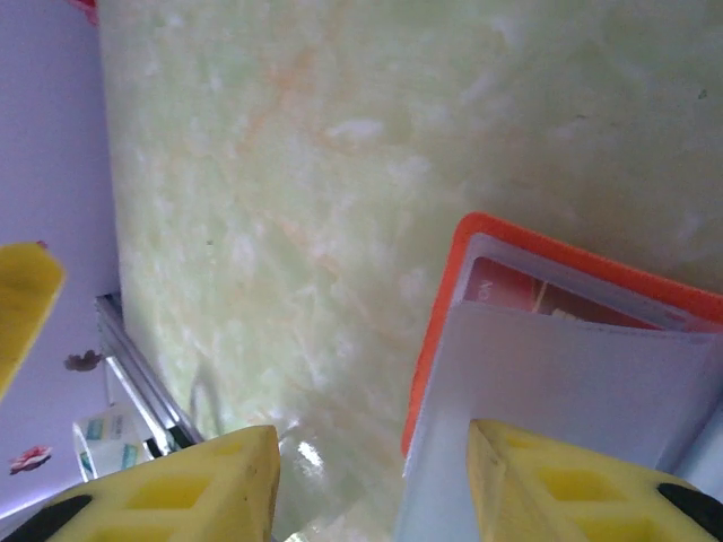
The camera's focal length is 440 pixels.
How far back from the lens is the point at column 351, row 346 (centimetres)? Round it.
19 cm

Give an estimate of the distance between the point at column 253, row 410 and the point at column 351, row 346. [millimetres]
119 mm

